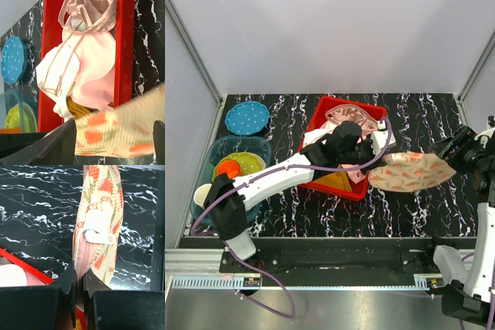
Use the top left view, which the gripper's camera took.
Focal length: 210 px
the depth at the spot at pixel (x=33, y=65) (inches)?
32.6 in
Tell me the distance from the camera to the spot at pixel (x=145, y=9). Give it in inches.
19.1 in
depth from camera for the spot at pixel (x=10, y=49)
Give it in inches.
37.1 in
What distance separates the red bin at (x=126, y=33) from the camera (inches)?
18.3 in
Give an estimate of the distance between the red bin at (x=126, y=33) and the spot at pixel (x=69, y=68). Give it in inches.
6.3 in
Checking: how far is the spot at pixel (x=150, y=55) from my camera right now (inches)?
18.2 in
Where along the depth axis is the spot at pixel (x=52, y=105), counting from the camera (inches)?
25.6 in
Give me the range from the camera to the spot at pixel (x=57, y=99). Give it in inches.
23.5 in
